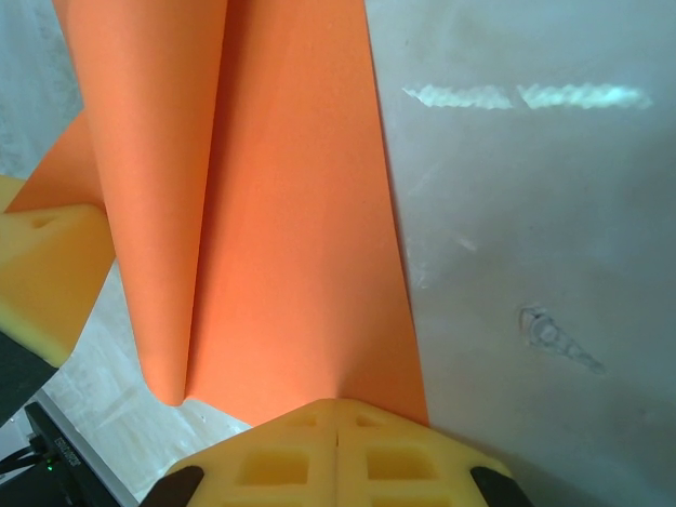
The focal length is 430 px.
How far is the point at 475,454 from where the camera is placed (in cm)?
6.6

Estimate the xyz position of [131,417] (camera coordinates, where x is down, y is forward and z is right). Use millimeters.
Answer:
(79, 201, -99)

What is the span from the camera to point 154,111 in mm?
67

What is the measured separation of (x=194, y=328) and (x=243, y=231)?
4.2 cm

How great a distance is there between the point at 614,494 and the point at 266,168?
7.4 cm

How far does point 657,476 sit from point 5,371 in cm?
11.6

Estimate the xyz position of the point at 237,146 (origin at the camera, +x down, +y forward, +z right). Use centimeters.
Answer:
(-2.0, 8.1, -1.9)

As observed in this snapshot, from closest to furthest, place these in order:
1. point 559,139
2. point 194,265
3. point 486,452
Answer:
point 559,139 → point 486,452 → point 194,265

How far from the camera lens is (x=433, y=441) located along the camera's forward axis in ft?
0.231

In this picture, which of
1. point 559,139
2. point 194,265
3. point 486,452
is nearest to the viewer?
point 559,139

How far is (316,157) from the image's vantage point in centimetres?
7.1

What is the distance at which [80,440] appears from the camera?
12.16 inches

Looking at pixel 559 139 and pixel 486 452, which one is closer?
pixel 559 139

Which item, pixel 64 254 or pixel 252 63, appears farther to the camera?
pixel 64 254

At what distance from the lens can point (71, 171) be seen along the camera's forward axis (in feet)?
0.338

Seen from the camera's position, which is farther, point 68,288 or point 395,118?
point 68,288

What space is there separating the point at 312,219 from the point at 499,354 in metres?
0.038

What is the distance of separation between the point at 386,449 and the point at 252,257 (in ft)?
0.149

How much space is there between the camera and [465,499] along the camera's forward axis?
0.055m

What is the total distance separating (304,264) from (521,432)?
1.81 inches

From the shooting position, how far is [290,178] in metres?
0.076

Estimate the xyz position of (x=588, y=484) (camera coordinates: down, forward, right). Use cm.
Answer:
(3.3, 6.0, 3.6)

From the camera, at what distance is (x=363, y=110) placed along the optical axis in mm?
64
